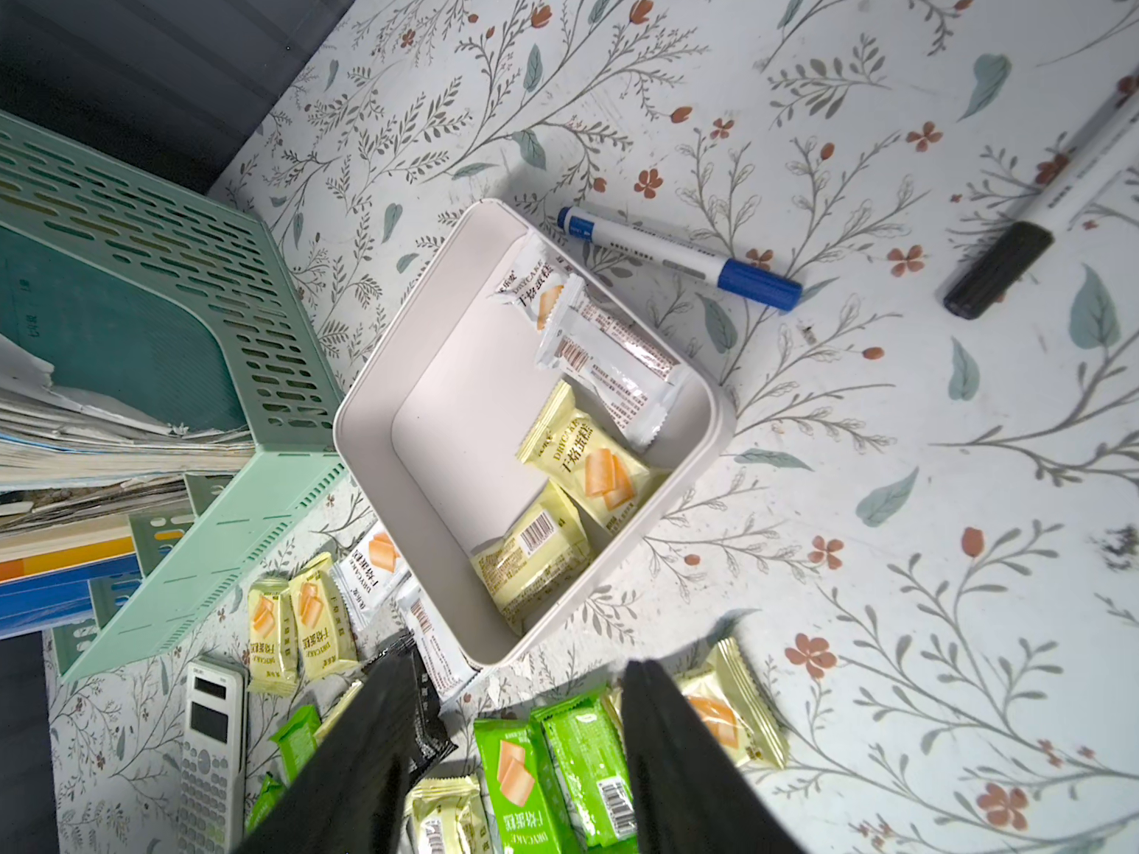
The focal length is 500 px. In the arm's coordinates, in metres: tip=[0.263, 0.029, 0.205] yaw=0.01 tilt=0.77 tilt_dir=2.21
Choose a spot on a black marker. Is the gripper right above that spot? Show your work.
Black marker: pixel (992, 268)
Going straight down, the gripper lands at: (708, 553)
Gap right in the image ≈ 0.120 m
Gap up in the image ≈ 0.119 m
Image right, in the arm's axes = (cos(yaw), sin(yaw)) = (cos(0.01), sin(0.01)) = (1.000, 0.010)
Image up, in the arm's axes = (-sin(yaw), cos(yaw)) = (-0.010, 1.000)
Move = gap right · image right + gap up · image up = 0.120 · (1.000, 0.010) + 0.119 · (-0.010, 1.000) = (0.119, 0.120) m
Target = tip + move = (0.263, 0.029) + (0.119, 0.120) = (0.382, 0.149) m
Distance to move = √(0.119² + 0.120²) = 0.169 m
Lined up (within 0.02 m)? 0.169 ≥ 0.02, so no
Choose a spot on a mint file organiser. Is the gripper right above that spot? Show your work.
Mint file organiser: pixel (204, 290)
Going straight down, the gripper lands at: (708, 553)
Gap right in the image ≈ -0.337 m
Gap up in the image ≈ 0.163 m
Image right, in the arm's axes = (cos(yaw), sin(yaw)) = (cos(0.01), sin(0.01)) = (1.000, 0.010)
Image up, in the arm's axes = (-sin(yaw), cos(yaw)) = (-0.010, 1.000)
Move = gap right · image right + gap up · image up = -0.337 · (1.000, 0.010) + 0.163 · (-0.010, 1.000) = (-0.339, 0.160) m
Target = tip + move = (0.263, 0.029) + (-0.339, 0.160) = (-0.076, 0.189) m
Distance to move = √((-0.339)² + 0.160²) = 0.375 m
Lined up (within 0.02 m)? 0.375 ≥ 0.02, so no
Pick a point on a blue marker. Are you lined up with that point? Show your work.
Blue marker: pixel (672, 256)
Going straight down, the gripper lands at: (708, 553)
Gap right in the image ≈ -0.010 m
Gap up in the image ≈ 0.148 m
Image right, in the arm's axes = (cos(yaw), sin(yaw)) = (cos(0.01), sin(0.01)) = (1.000, 0.010)
Image up, in the arm's axes = (-sin(yaw), cos(yaw)) = (-0.010, 1.000)
Move = gap right · image right + gap up · image up = -0.010 · (1.000, 0.010) + 0.148 · (-0.010, 1.000) = (-0.011, 0.148) m
Target = tip + move = (0.263, 0.029) + (-0.011, 0.148) = (0.252, 0.177) m
Distance to move = √((-0.011)² + 0.148²) = 0.148 m
Lined up (within 0.02 m)? 0.148 ≥ 0.02, so no
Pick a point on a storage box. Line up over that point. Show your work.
Storage box: pixel (372, 436)
Going straight down, the gripper lands at: (708, 553)
Gap right in the image ≈ -0.224 m
Gap up in the image ≈ 0.062 m
Image right, in the arm's axes = (cos(yaw), sin(yaw)) = (cos(0.01), sin(0.01)) = (1.000, 0.010)
Image up, in the arm's axes = (-sin(yaw), cos(yaw)) = (-0.010, 1.000)
Move = gap right · image right + gap up · image up = -0.224 · (1.000, 0.010) + 0.062 · (-0.010, 1.000) = (-0.225, 0.060) m
Target = tip + move = (0.263, 0.029) + (-0.225, 0.060) = (0.038, 0.089) m
Distance to move = √((-0.225)² + 0.060²) = 0.233 m
Lined up already (within 0.02 m)? 0.233 ≥ 0.02, so no
